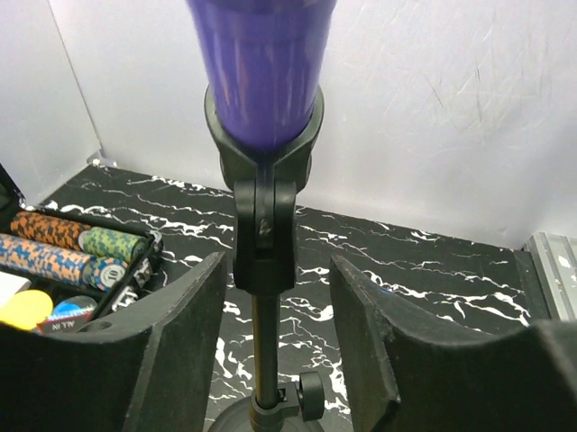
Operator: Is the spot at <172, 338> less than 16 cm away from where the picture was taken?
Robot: yes
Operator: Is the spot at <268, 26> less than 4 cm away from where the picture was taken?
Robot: no
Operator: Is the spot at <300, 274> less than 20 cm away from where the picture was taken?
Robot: no
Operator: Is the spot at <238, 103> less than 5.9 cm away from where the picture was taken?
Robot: no
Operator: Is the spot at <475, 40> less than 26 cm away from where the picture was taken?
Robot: no
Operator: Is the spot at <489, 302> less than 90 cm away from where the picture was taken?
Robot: yes
